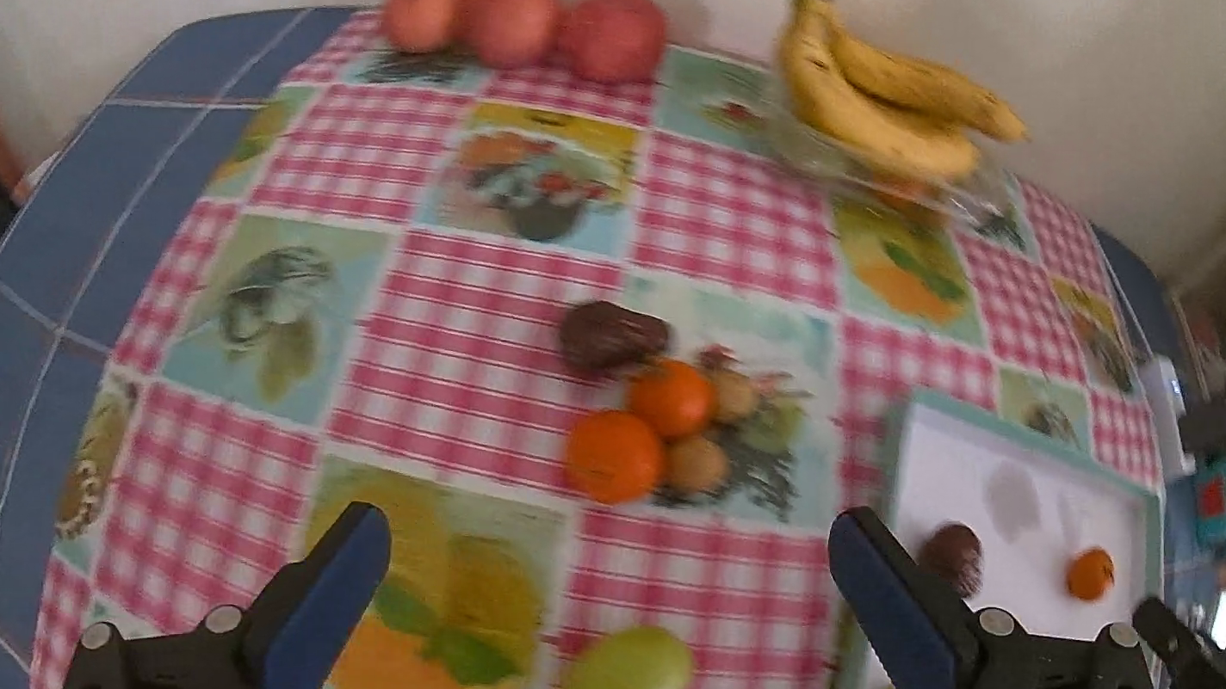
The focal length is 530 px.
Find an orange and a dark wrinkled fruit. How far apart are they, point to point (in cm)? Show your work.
Orange: pixel (617, 458), depth ≈ 20.5 cm
Dark wrinkled fruit: pixel (597, 334), depth ≈ 23.3 cm
Offset across the image ≈ 5.0 cm
Depth offset = 23.3 − 20.5 = 2.8 cm
Straight-line distance = √(offset across the image² + depth offset²) = √(5.0² + 2.8²) = 5.7 cm
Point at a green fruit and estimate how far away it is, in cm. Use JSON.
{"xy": [631, 676], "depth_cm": 16.5}
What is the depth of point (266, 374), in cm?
23.1
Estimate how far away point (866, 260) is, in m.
0.31
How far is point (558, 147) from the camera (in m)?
0.32
